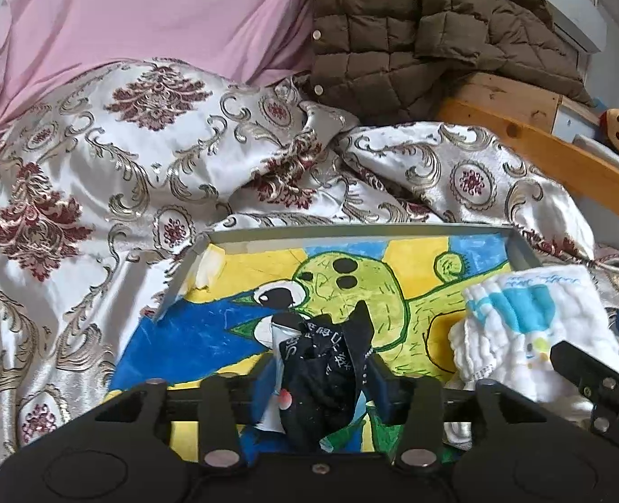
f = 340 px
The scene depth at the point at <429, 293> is 0.307 m.
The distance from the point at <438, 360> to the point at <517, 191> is 0.294 m.
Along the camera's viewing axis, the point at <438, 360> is 0.245 m out.
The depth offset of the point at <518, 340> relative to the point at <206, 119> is -0.291 m.
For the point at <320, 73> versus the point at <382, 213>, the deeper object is the point at <320, 73>.
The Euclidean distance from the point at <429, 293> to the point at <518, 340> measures 0.131 m.
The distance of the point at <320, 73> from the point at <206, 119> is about 0.333 m.
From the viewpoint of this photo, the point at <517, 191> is 0.395 m away.
